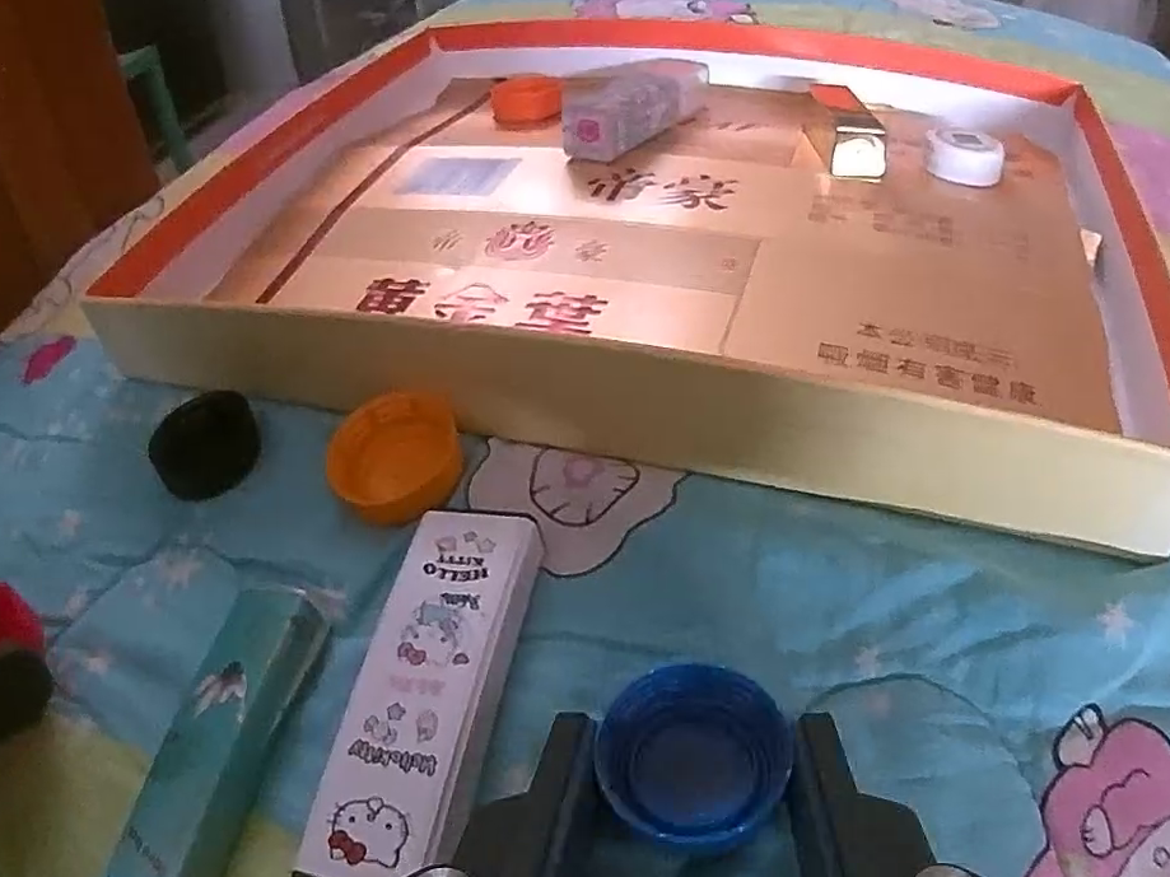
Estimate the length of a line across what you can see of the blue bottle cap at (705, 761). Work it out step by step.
Real size ≈ 2.9 cm
Edges: (607, 712), (778, 798)
Size in pixels = √((778 − 607)² + (798 − 712)²) = 191 px
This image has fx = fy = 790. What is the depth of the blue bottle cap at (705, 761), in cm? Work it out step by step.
Depth = focal length × real size / size in pixels = 790 × 2.9 / 191 = 12.0 cm
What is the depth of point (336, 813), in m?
0.11
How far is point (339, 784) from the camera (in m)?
0.12
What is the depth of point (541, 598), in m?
0.15
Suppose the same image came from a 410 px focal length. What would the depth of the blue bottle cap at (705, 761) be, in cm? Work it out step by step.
Depth = focal length × real size / size in pixels = 410 × 2.9 / 191 = 6.2 cm
